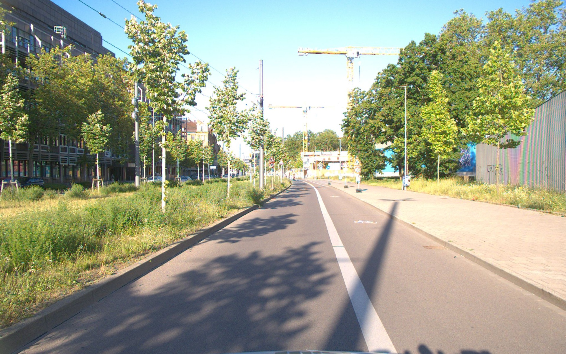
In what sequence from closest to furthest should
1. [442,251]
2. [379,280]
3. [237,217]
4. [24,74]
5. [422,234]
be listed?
[379,280] → [442,251] → [422,234] → [237,217] → [24,74]

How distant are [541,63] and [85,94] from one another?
5411 centimetres

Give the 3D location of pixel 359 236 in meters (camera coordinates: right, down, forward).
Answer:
(1.86, 1.53, 12.24)

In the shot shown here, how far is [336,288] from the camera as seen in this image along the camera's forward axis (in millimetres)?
6580

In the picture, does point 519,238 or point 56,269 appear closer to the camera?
point 56,269

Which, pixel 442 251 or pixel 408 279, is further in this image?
pixel 442 251

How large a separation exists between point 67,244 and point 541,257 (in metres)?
8.11

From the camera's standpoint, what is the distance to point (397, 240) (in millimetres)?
11581

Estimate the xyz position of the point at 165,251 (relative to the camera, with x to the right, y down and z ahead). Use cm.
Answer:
(-216, 130, 842)

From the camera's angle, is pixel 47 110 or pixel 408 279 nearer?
pixel 408 279

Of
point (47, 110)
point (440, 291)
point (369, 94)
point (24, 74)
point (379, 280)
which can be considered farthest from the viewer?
point (369, 94)

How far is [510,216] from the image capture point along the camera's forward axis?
15.7 meters

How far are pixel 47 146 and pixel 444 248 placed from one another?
5702cm

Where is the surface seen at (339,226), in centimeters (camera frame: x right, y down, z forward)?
(159, 152, 1452)

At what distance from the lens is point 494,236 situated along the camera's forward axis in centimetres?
1129

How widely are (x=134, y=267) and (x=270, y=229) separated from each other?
657 cm

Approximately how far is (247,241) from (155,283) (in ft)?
14.3

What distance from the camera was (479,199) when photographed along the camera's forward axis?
23869mm

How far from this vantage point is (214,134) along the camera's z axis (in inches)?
889

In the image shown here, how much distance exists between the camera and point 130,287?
6.46 meters

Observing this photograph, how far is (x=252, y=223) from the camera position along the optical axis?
14776 mm

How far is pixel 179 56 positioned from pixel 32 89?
2277 inches

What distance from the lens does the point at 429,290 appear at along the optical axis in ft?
21.5
